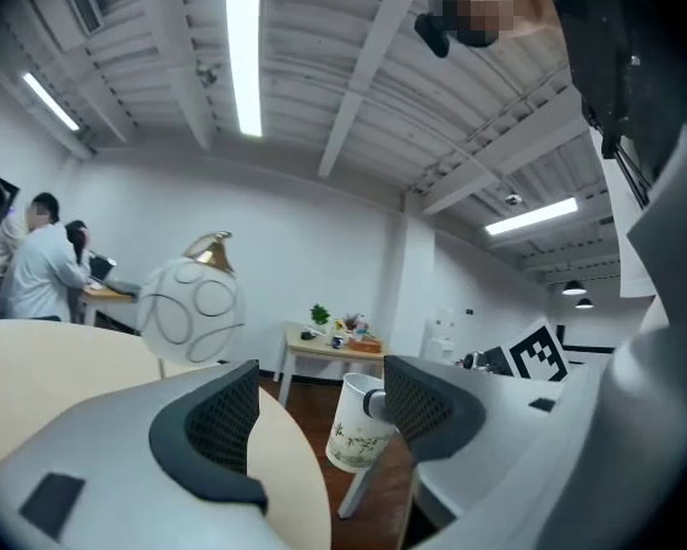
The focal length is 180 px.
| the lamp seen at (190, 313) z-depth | 0.14 m. |
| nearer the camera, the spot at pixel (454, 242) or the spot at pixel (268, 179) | The spot at pixel (268, 179). |
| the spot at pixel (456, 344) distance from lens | 3.14 m. |
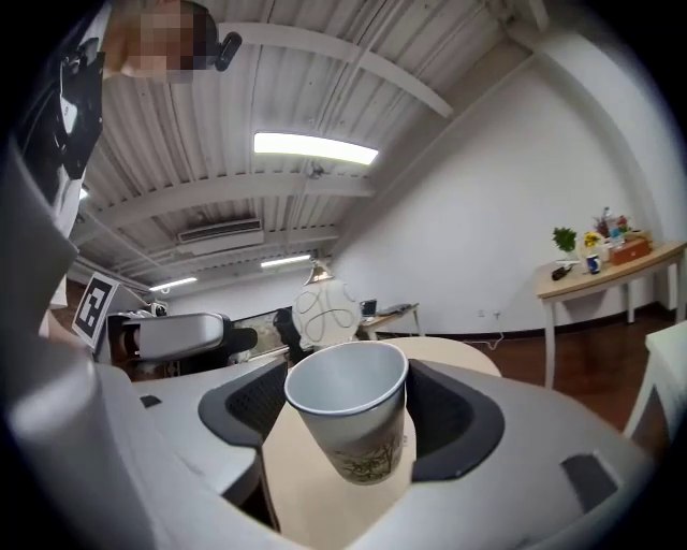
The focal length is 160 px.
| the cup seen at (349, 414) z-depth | 0.06 m. |
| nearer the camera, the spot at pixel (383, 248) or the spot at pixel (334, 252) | The spot at pixel (383, 248). |
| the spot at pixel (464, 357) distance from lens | 0.46 m. |
